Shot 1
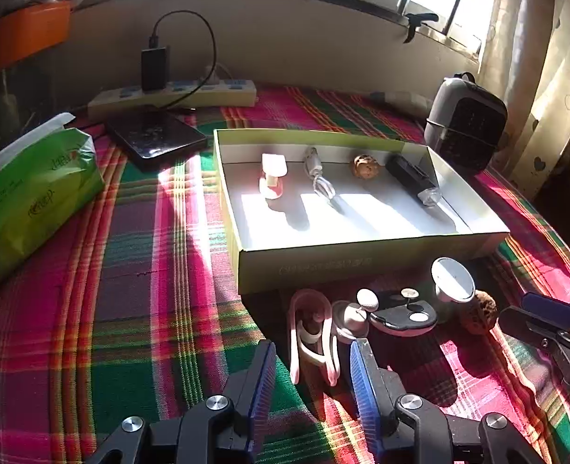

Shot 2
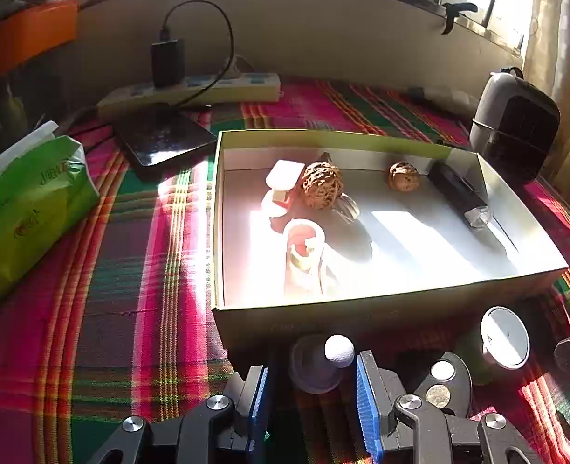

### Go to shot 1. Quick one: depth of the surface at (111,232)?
Approximately 18.3 centimetres.

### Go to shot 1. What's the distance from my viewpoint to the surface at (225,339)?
Approximately 14.1 centimetres.

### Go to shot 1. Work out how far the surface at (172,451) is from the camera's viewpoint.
Approximately 5.7 centimetres.

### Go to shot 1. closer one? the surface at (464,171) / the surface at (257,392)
The surface at (257,392).

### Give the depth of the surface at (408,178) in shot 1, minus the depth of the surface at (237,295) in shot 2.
12.9 centimetres.

